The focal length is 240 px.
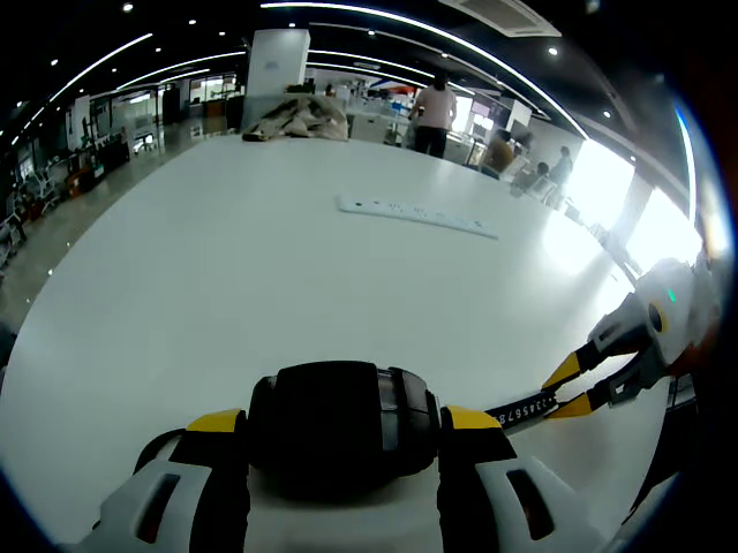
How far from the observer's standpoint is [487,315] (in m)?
0.237

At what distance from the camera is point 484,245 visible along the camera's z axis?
35.3 centimetres

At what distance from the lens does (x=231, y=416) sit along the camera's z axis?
8.5 cm

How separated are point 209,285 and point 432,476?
9.34 inches

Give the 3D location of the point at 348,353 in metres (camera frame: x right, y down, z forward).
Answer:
(-0.004, 0.045, 0.179)

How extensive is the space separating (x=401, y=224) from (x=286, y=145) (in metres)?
0.465

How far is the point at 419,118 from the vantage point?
2295mm

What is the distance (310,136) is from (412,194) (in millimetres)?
495

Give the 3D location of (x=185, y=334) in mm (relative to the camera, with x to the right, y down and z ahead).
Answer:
(-133, 33, 158)

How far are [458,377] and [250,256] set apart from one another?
0.740 feet

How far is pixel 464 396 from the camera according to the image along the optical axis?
167 millimetres

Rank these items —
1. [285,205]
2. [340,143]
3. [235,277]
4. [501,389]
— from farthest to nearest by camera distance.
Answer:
[340,143], [285,205], [235,277], [501,389]

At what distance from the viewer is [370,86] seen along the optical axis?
431.9 cm

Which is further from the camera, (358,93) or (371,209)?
(358,93)

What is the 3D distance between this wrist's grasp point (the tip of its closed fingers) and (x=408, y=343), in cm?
9.1

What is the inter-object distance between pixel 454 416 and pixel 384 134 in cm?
334.0

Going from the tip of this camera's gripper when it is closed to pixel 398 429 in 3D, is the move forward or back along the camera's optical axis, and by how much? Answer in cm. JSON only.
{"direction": "back", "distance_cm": 4.8}

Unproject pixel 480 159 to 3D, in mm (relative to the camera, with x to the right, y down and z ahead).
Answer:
(1647, -1734, 2527)

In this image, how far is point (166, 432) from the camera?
103 millimetres

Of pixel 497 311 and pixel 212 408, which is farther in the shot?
pixel 497 311

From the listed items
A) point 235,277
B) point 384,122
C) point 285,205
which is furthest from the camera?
point 384,122

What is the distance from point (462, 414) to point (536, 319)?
0.830 ft

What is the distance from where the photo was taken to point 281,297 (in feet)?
0.669

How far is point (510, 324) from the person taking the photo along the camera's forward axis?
9.27 inches

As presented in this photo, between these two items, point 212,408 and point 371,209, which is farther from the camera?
point 371,209

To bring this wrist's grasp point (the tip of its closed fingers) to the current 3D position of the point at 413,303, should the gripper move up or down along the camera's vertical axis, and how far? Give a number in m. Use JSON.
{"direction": "up", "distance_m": 0.048}

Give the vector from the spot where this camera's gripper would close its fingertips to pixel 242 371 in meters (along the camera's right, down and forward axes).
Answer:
(-0.081, -0.004, 0.036)
